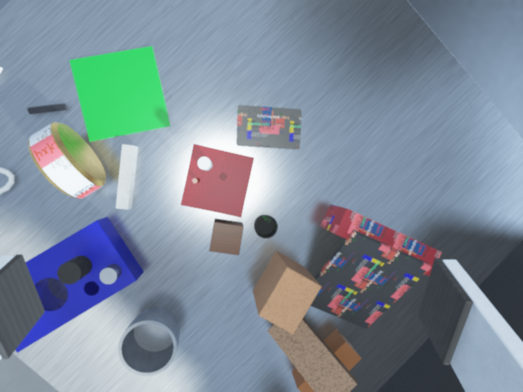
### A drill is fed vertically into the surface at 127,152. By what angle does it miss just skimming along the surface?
90 deg

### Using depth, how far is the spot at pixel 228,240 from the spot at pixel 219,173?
0.084 meters

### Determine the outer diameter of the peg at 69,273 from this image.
0.025 meters

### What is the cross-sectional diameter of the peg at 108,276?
0.019 meters

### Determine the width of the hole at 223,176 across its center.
0.009 meters

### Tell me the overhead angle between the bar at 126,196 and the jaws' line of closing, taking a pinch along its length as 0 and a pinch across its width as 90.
83 deg

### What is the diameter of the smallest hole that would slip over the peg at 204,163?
0.014 meters

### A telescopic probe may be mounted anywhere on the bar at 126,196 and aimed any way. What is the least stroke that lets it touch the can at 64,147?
0.014 meters

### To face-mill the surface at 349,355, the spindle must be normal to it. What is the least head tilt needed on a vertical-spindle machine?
0 deg

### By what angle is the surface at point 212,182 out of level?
0 deg

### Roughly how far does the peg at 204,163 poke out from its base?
0.052 meters

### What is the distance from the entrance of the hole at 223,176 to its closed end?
0.013 meters

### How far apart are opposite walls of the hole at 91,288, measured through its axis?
0.017 meters

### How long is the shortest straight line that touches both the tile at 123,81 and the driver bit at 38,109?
0.017 meters

